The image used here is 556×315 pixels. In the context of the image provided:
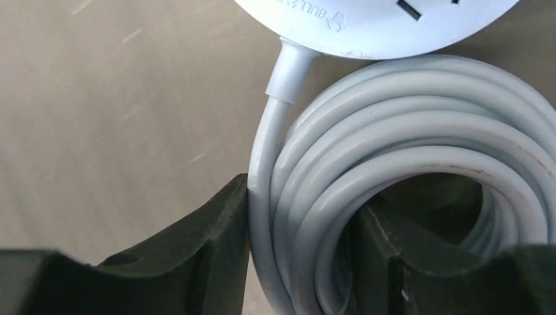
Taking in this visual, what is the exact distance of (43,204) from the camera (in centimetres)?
20.9

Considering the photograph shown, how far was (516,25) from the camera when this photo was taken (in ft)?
0.44

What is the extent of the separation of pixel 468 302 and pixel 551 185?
0.281 ft

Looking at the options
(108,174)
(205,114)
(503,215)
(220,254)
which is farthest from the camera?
(108,174)

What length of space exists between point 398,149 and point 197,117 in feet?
0.31

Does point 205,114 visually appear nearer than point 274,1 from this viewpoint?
No

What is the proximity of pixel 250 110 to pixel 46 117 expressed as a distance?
9.6cm

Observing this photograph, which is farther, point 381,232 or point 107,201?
point 107,201

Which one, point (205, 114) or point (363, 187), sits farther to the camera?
point (205, 114)

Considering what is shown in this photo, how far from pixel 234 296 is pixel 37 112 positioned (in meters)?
0.14

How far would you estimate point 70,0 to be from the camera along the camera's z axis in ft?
0.54

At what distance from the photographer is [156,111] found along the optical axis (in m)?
0.18

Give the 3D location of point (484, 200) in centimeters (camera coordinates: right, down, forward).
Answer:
(7.6, 1.6, 14.5)

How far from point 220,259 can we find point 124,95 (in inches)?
4.47

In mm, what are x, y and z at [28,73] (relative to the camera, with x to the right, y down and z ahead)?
(-109, -37, 183)

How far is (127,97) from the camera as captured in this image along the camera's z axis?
17.7 cm

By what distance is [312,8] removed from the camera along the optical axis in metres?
0.11

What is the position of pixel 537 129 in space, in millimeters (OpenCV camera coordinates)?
(74, -8, 109)

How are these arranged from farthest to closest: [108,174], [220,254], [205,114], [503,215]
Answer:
[108,174] → [205,114] → [503,215] → [220,254]

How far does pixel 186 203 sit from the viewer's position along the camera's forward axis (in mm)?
191

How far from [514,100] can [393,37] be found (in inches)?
1.52

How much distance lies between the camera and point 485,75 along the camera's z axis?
11.0cm

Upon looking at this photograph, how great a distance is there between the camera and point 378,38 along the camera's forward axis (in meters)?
0.11
